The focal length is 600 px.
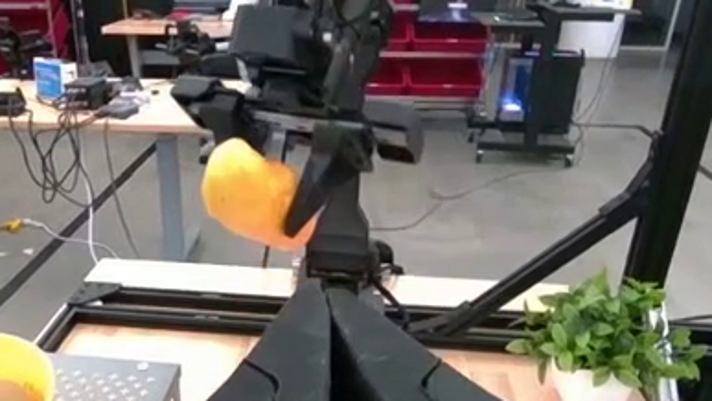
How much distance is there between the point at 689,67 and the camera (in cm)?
65.4

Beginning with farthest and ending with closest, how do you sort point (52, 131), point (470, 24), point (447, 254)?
point (470, 24) → point (447, 254) → point (52, 131)

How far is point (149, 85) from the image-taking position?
2.366 meters

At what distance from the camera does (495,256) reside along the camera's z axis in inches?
114.91

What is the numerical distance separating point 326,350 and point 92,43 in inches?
209.09

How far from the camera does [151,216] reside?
3.029 metres

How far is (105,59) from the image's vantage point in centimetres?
476.2

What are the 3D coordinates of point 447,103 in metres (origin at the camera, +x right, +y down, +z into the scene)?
(0.688, -0.742, 4.776)

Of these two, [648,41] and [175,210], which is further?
[648,41]

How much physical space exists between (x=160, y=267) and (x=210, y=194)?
0.618 m

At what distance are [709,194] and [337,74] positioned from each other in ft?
12.942

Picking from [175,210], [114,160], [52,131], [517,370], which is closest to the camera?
[517,370]

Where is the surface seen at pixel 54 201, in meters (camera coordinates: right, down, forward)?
(-1.685, 0.004, 3.128)

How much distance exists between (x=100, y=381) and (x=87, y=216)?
9.243 feet

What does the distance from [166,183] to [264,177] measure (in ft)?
7.080

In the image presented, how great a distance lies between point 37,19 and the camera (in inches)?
173.44

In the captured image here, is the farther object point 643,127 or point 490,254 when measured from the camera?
point 643,127

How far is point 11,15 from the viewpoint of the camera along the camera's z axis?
4.386 meters

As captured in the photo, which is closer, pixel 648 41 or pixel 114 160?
pixel 114 160

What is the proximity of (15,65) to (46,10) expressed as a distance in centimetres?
224.1

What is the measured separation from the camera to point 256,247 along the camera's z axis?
9.233ft

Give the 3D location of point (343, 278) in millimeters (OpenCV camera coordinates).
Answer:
(-19, 101, 769)

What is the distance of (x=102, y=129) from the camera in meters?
1.952
